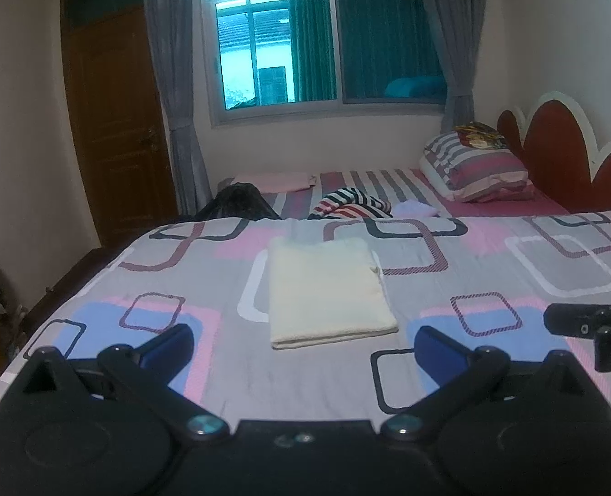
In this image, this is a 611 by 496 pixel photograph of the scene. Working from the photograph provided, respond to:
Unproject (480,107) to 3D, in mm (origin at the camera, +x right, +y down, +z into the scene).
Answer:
(1237, -997, 2029)

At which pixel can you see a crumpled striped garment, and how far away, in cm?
(351, 204), 129.0 cm

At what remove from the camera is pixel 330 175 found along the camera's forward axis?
2215mm

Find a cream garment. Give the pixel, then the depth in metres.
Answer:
(328,290), 0.554 metres

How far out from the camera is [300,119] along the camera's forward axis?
7.082 ft

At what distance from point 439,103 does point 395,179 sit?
70.1 cm

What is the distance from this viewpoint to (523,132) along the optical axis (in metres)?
1.731

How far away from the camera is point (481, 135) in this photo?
1711mm

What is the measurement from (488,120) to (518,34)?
27.66 inches

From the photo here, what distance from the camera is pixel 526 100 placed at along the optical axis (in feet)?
5.586

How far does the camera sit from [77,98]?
2.005m

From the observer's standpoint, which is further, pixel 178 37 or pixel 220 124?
pixel 220 124

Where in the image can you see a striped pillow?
(478, 165)

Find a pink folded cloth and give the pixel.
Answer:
(273, 180)

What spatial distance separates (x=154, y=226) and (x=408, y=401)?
249.5cm

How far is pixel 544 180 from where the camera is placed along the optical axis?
5.191 feet

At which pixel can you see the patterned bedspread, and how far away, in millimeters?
[474,265], 626 millimeters

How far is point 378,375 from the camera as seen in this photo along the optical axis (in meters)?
0.414

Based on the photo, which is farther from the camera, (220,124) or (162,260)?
(220,124)

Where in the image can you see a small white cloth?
(414,210)

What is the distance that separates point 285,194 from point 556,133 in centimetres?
161.2

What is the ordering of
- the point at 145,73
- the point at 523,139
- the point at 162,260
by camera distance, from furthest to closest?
the point at 145,73, the point at 523,139, the point at 162,260

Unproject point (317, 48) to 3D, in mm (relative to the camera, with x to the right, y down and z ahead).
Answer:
(78, -1357, 2021)
